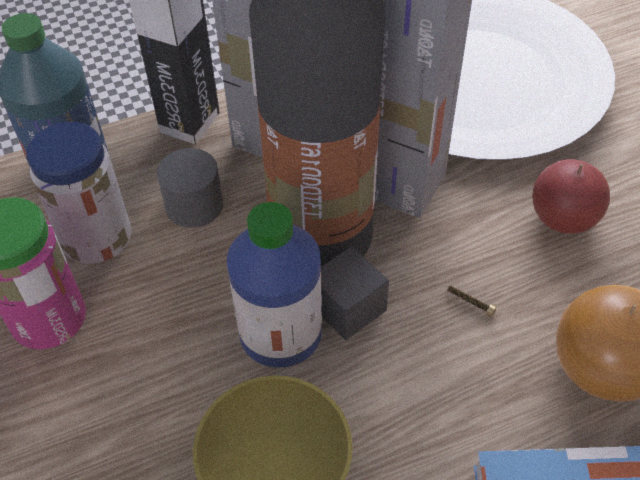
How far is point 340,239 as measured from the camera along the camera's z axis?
67.0 centimetres

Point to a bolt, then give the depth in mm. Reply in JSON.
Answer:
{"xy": [473, 300], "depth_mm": 676}

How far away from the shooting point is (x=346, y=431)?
0.585m

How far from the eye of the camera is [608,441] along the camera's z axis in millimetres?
609

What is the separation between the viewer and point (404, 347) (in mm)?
658

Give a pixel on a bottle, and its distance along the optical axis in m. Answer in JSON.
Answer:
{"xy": [276, 287], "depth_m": 0.570}

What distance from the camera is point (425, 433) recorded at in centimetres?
61.4

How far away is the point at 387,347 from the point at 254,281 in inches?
5.59

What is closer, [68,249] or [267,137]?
[267,137]

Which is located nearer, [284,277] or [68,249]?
[284,277]

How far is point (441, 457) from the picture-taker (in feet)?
1.978

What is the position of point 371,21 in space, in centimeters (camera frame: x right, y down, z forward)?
(3.2, -13.6, 52.6)

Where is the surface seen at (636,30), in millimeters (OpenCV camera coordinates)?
(333, -220, 889)

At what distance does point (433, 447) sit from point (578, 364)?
118mm

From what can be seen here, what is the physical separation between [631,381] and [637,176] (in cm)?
25.2

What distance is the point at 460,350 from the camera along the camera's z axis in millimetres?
656

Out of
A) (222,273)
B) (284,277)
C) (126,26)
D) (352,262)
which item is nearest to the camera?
(284,277)

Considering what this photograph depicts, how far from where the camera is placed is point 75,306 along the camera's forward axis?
65.0cm

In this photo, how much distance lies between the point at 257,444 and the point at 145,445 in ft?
0.268
